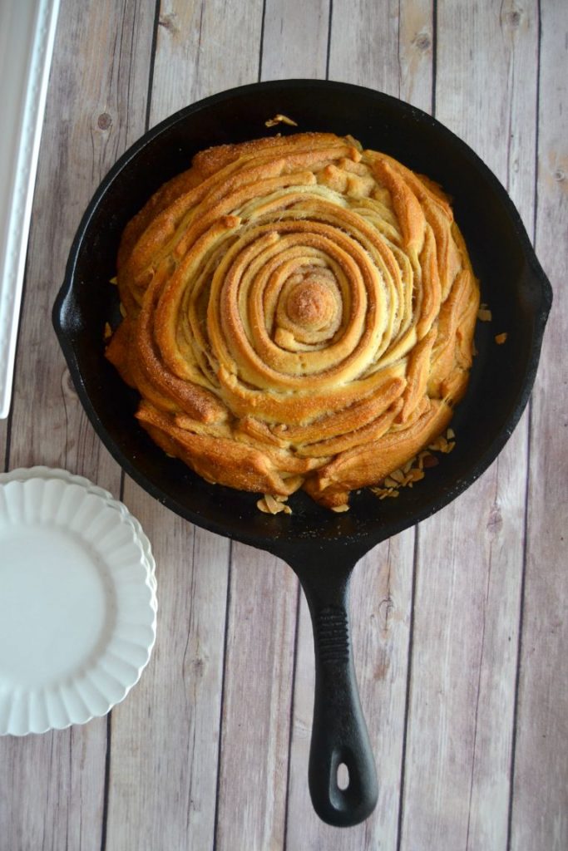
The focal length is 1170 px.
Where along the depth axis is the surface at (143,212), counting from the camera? ~69.0 cm
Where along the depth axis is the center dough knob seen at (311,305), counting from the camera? ~63.1 cm
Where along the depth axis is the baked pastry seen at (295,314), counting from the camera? ~63.5 cm
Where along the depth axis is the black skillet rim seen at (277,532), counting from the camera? ~67.1 cm
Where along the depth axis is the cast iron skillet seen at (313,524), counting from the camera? ~68.4 cm
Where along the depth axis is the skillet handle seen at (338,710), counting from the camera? ~64.1 cm
